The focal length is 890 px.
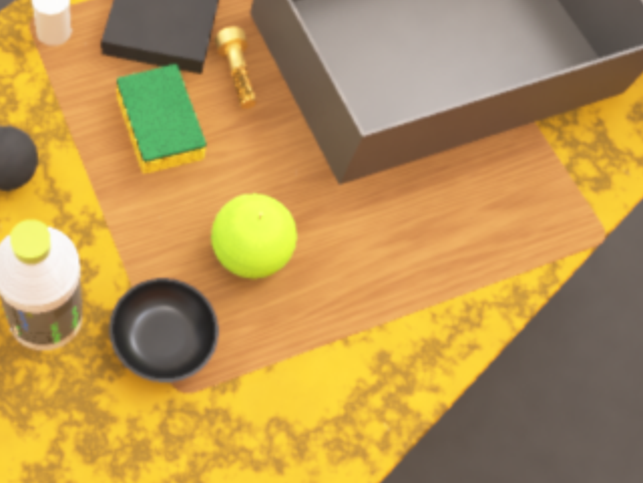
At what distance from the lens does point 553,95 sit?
35.56 inches

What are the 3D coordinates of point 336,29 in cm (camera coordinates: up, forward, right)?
(22.0, 94.6, 1.3)

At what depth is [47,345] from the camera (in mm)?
729

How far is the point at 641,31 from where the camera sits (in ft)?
3.057

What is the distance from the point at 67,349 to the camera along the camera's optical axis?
0.746 metres

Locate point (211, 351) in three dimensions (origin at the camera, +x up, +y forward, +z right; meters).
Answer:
(-0.093, 0.750, -0.093)

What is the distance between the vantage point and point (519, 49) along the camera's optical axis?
979 mm

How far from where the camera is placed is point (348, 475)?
75.6 cm

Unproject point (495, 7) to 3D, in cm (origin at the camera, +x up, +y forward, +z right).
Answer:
(24.7, 99.8, 17.7)

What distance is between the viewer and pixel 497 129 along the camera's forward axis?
92.1cm

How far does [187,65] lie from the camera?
880 millimetres

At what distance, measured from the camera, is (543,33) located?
994mm
